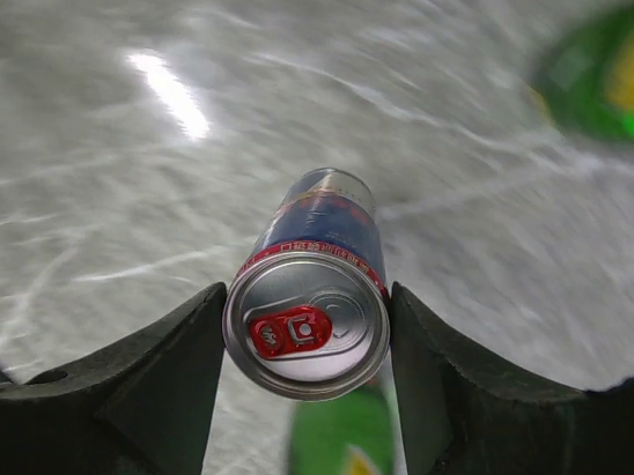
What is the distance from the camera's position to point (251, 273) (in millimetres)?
135

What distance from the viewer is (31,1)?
10.86 inches

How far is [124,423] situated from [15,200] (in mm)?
306

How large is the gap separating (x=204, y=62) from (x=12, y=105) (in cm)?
13.3

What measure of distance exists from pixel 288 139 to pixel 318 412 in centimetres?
16.7

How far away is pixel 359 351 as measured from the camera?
0.137 meters

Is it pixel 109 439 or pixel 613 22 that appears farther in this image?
pixel 613 22

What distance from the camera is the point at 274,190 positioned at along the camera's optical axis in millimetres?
297

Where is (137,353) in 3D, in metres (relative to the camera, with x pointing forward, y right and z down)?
(0.088, -0.035, 0.022)

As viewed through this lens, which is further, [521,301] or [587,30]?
[521,301]

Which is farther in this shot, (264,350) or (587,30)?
(587,30)

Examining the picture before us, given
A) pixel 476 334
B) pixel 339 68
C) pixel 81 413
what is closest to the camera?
pixel 81 413

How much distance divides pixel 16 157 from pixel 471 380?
0.335 m

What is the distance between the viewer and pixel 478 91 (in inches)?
10.55

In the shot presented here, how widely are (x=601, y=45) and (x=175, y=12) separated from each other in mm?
226

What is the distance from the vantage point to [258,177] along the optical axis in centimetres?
29.5

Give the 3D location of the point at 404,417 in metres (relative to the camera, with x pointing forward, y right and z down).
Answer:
(0.115, 0.022, 0.046)

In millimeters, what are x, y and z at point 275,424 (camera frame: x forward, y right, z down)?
(350, -32, 144)

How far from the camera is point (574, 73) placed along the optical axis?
200 millimetres

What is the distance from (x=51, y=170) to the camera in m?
0.306

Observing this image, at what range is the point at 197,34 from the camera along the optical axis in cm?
27.3

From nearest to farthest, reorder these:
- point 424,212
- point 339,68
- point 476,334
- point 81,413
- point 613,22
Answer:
point 81,413 < point 613,22 < point 339,68 < point 424,212 < point 476,334

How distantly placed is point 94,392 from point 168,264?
10.39 inches
